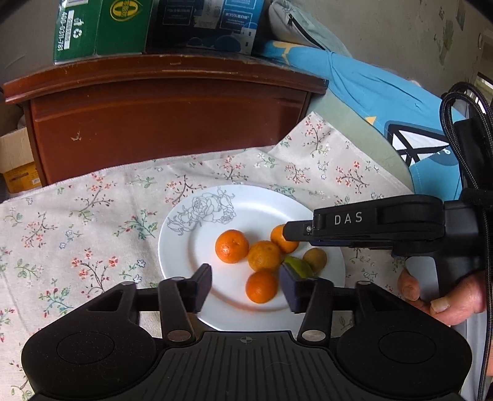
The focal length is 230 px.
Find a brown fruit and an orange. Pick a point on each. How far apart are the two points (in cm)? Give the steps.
Brown fruit: pixel (314, 259), depth ≈ 22.9 cm
Orange: pixel (262, 286), depth ≈ 19.7 cm
Offset in the image plane ≈ 5.9 cm
Depth offset = 22.9 - 19.7 = 3.2 cm
Straight-line distance = sqrt(offset in the image plane^2 + depth offset^2) = sqrt(5.9^2 + 3.2^2) = 6.7 cm
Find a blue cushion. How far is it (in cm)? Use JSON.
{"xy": [369, 92], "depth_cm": 28.8}
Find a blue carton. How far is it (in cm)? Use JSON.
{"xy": [209, 22], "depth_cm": 36.9}
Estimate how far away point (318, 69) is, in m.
0.36
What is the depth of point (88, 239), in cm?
20.8
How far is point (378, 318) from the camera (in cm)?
6.3
